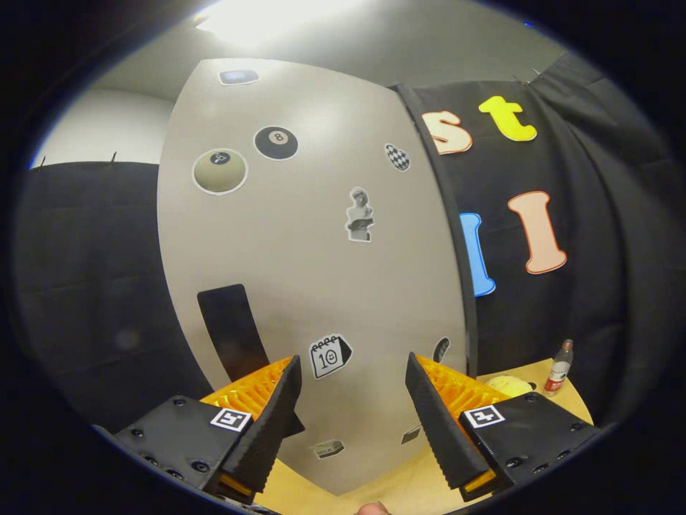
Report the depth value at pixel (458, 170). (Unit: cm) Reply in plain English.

Looking through the camera, pixel (458, 170) is about 71.1 cm away.

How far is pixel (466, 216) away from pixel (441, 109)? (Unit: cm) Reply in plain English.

Going straight from pixel (466, 216) to pixel (441, 109) covers 52.9 cm.

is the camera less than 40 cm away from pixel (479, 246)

no

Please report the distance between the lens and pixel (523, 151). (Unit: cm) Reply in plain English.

Judging by eye, pixel (523, 151) is 57.5 cm from the camera.

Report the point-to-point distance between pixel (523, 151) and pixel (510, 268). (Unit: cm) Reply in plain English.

A string stretched from pixel (523, 151) to pixel (510, 268) would measure 50.8 cm.

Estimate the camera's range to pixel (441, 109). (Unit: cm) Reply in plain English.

The distance between the lens and pixel (441, 109) is 69.8 cm.

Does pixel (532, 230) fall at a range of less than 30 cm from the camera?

no

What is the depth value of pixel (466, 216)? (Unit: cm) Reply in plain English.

The estimated depth of pixel (466, 216) from the camera is 71.7 cm.

